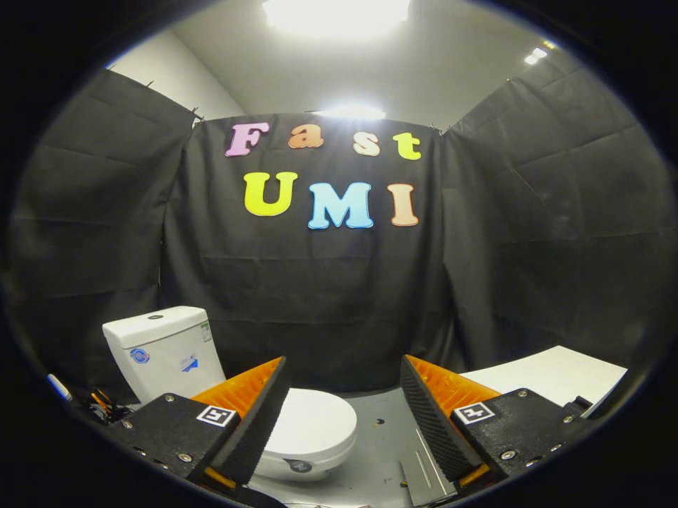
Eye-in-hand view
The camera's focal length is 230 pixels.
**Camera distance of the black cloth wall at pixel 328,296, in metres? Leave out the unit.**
1.156

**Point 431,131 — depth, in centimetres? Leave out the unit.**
141.7

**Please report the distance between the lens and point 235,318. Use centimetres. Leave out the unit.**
112.0

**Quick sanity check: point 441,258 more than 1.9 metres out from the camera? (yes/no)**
no

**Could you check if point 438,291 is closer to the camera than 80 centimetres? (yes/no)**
no

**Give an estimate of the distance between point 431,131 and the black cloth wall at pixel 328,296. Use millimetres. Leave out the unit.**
1538

